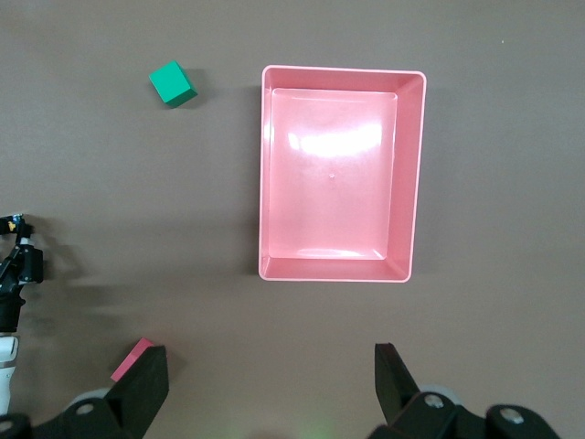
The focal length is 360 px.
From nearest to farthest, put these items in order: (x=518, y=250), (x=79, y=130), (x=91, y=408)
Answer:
(x=91, y=408), (x=79, y=130), (x=518, y=250)

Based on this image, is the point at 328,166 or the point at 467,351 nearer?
the point at 328,166

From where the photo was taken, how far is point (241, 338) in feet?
2.21

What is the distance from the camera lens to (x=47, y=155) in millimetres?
612

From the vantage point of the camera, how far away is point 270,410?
69.8 cm

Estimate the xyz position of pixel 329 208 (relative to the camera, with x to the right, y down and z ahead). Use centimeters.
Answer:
(6.3, -2.2, 64.0)

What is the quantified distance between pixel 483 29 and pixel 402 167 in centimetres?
27.5

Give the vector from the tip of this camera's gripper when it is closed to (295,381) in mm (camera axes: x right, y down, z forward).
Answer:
(13, 255, 526)

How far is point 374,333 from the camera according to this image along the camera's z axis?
67.8 cm

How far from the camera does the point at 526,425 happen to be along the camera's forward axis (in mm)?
91

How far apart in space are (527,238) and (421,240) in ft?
0.66

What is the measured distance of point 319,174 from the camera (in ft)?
2.07

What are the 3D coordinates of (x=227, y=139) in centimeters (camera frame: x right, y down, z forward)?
(-11.8, -14.2, 61.6)

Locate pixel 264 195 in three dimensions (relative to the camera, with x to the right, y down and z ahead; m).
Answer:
(-0.048, -0.041, 0.571)

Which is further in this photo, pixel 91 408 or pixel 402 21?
pixel 402 21

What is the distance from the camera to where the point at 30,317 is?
25.83 inches

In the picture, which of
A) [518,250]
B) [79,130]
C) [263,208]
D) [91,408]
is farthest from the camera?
[518,250]

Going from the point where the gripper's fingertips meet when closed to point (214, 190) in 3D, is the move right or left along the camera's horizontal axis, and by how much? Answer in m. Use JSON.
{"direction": "left", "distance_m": 0.132}

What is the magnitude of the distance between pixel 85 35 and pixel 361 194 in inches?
21.23

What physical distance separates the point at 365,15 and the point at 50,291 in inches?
29.35

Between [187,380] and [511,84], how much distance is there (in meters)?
0.81

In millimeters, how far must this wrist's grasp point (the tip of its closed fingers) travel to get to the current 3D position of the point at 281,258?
484

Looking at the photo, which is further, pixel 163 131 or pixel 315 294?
pixel 315 294

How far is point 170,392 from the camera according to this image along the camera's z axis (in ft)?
2.25

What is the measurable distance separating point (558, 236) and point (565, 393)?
0.33 metres

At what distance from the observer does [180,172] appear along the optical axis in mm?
623

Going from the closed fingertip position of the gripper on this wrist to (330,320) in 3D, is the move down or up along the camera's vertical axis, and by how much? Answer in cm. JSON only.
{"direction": "down", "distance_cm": 13.0}
